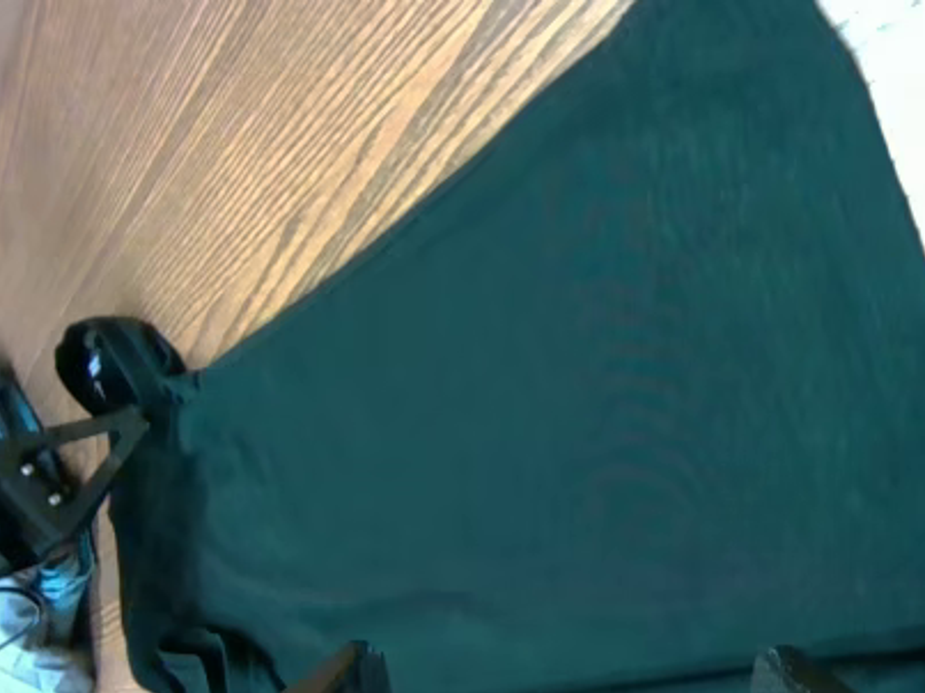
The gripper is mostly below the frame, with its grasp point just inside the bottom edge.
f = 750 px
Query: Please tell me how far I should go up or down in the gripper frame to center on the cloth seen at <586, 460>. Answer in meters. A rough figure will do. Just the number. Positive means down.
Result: 0.06
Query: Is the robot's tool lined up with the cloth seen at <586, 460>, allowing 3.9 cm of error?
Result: no
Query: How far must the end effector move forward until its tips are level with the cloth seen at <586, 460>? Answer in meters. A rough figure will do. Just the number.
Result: 0.18
